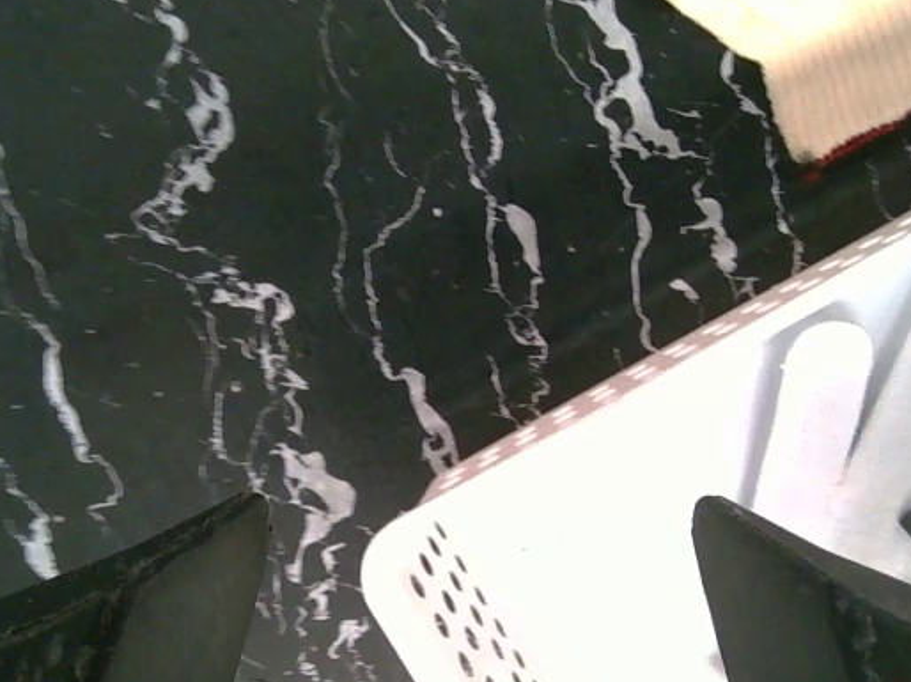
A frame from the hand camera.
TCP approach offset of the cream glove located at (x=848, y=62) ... 16.9 centimetres
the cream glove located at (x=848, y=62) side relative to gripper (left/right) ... Right
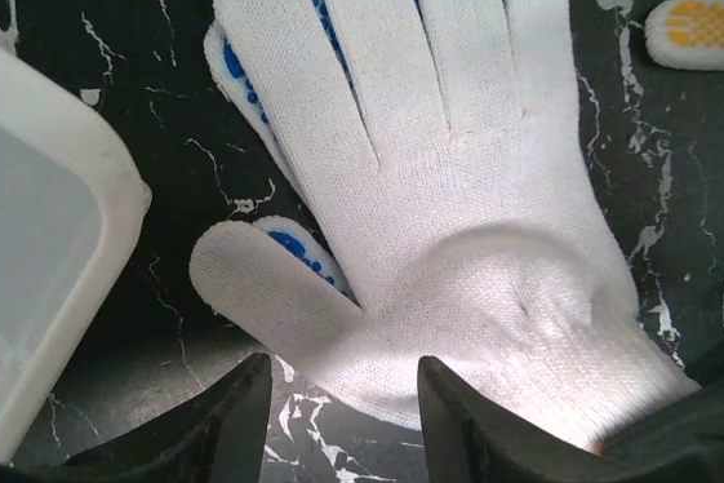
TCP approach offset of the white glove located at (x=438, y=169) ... 6.6 centimetres
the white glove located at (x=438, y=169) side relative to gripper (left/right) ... Right
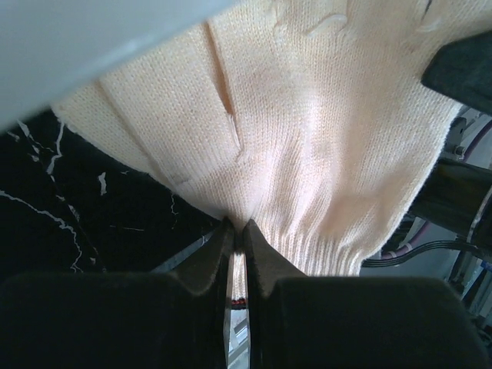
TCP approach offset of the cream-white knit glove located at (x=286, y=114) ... 2.3 centimetres
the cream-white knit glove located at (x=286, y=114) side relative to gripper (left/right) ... Right
